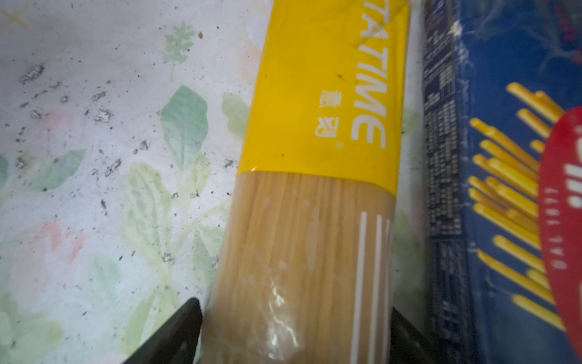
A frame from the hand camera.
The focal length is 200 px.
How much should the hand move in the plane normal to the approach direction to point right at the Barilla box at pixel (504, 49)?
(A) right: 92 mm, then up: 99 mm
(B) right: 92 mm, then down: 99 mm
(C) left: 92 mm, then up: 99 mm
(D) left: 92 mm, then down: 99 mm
A
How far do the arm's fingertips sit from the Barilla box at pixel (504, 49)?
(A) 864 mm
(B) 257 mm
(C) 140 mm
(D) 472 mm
C
